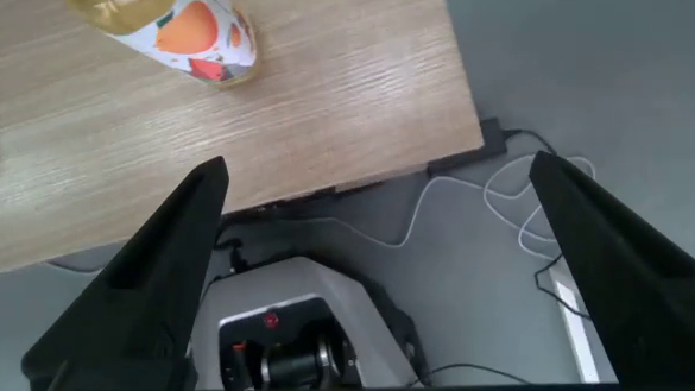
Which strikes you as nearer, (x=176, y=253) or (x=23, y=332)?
(x=176, y=253)

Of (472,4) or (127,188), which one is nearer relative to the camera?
(127,188)

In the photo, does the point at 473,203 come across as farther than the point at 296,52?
Yes

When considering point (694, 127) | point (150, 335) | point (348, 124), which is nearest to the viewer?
point (150, 335)

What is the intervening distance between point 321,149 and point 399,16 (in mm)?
128

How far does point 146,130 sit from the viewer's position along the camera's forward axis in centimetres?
35.1

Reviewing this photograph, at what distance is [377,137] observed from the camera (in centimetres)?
32.0

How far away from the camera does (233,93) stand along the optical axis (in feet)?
1.108

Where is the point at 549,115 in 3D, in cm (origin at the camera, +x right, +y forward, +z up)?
(51.8, 98.8, 20.5)

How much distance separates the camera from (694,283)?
0.241 ft

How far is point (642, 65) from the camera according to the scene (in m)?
0.956

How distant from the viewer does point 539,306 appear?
38.76 inches

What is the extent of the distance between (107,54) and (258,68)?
0.503ft

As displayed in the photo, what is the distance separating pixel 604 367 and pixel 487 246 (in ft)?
1.309

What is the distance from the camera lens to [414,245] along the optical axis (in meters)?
1.039

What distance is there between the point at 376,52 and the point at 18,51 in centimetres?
35.5

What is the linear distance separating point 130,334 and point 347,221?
3.286 ft

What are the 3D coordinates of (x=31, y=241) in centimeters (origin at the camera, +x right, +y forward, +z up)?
(-30.3, 36.8, -4.4)

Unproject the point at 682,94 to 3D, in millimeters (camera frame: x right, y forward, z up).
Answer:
(821, 939, 248)

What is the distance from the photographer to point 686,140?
0.936 meters

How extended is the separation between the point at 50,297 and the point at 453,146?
4.507 feet

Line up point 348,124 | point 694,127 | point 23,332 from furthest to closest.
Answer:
point 23,332 → point 694,127 → point 348,124

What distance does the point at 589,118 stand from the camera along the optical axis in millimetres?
972
